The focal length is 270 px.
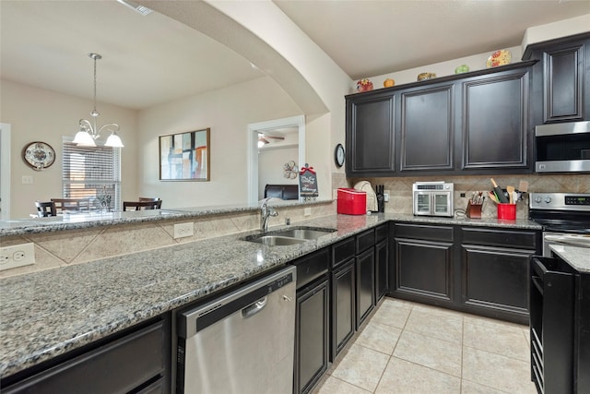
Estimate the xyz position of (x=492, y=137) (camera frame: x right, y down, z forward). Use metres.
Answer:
(1.94, -0.58, 2.66)

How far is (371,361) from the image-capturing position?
193 centimetres

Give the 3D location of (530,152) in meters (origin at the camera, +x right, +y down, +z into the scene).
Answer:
(2.18, -0.41, 2.51)

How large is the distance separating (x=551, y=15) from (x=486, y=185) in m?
1.58

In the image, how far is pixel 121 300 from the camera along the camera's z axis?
813 mm

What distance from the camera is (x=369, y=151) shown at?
3.31 m

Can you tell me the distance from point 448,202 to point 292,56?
84.4 inches

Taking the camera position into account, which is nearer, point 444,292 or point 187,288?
point 187,288

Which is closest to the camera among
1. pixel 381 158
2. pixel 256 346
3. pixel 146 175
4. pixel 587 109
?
pixel 256 346

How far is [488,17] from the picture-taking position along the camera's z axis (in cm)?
235

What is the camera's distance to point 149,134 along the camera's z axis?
17.2 feet

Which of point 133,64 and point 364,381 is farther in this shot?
point 133,64

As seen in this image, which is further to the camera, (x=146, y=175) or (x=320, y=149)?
(x=146, y=175)

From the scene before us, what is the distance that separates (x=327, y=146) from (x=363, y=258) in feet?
4.62

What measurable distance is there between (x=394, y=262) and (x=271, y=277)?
2.06 metres

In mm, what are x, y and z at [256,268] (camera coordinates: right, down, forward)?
(-160, 297, 1136)

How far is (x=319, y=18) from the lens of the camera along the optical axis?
239 centimetres

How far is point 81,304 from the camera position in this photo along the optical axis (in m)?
0.78

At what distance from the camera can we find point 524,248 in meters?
2.33

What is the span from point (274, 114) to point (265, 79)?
52 centimetres

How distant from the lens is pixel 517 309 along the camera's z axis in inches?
92.7

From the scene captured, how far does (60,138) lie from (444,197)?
574cm

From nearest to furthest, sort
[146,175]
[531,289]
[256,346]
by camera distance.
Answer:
1. [256,346]
2. [531,289]
3. [146,175]
